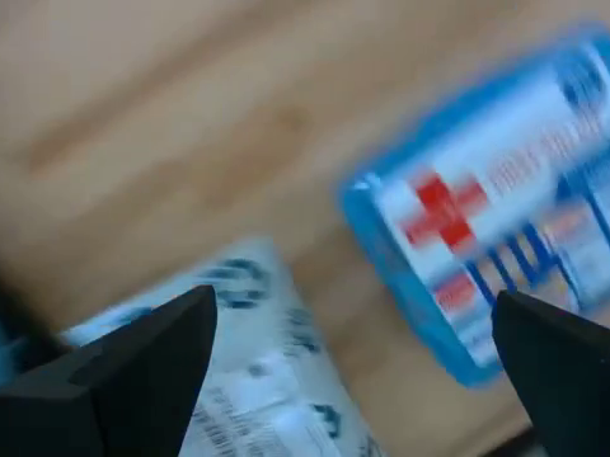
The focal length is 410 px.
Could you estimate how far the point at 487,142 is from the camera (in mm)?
198

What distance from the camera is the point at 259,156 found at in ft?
0.770

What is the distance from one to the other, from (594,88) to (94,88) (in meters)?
0.256

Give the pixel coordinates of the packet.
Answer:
(250, 356)

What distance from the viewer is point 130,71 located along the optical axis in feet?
0.731

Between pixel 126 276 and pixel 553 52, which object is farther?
pixel 126 276

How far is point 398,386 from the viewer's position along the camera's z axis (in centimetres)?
26.5

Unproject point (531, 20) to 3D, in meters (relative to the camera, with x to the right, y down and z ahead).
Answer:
(0.129, -0.118, 0.229)

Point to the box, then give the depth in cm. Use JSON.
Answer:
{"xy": [517, 217], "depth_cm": 20.6}

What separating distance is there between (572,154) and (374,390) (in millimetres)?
180

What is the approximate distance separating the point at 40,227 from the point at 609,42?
0.315m

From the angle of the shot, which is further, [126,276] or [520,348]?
[126,276]

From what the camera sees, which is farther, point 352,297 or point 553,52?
point 352,297

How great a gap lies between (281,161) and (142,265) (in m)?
0.101

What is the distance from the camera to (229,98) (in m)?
0.228

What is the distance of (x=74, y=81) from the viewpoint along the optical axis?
0.222 metres

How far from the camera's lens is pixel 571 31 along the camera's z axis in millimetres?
231

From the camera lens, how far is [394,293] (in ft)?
0.788

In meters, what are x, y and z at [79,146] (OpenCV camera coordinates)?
(-0.124, -0.045, 0.228)
